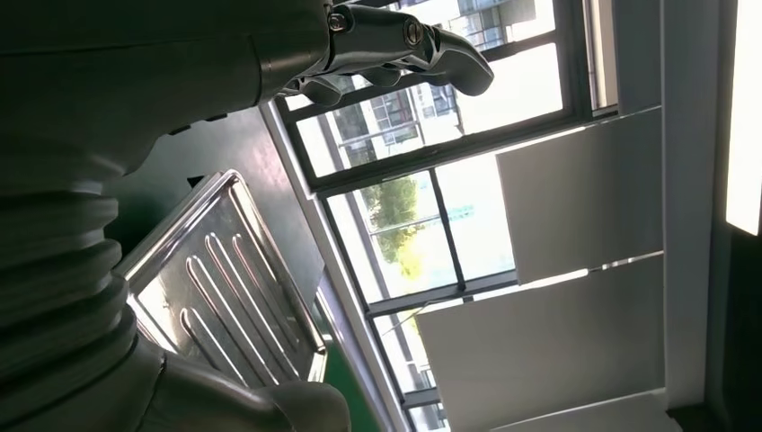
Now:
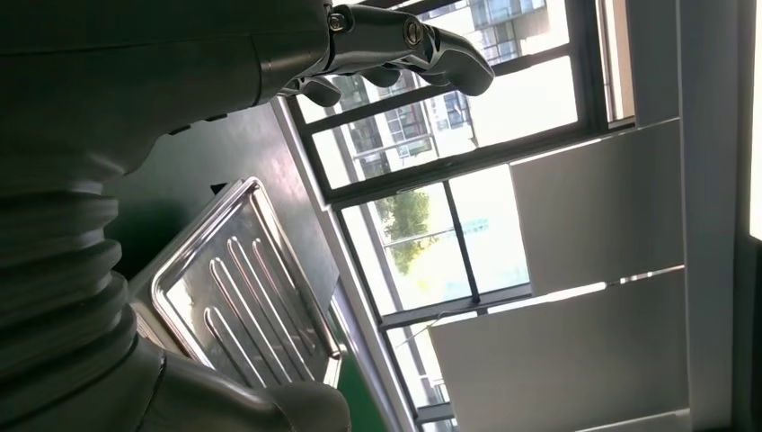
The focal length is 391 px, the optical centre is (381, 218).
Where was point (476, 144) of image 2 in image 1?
[462, 132]
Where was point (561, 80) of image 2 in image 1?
[547, 68]
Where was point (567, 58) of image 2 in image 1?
[553, 45]
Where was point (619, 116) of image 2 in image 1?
[603, 104]
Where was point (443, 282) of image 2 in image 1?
[429, 269]
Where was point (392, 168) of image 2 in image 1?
[378, 156]
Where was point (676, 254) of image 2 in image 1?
[655, 240]
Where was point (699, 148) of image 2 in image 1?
[680, 136]
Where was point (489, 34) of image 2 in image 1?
[474, 20]
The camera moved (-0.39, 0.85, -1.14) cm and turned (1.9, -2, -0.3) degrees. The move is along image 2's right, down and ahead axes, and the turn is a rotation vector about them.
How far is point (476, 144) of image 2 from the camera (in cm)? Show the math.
Match in image 1: (462, 132)
Lens distortion: small
With the camera's turn undone = (462, 132) rotated by (-1.9, 2, 0.3) degrees = (476, 145)
Parallax in y = 145 − 144 = 1 px, too small to triangulate
Depth ≈ 288.0 cm
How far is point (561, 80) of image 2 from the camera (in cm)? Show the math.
Match in image 1: (547, 68)
Lens distortion: small
With the camera's turn undone = (547, 68) rotated by (-1.9, 2, 0.3) degrees = (562, 81)
Parallax in x = 562 − 561 = 1 px, too small to triangulate
Depth ≈ 269.1 cm
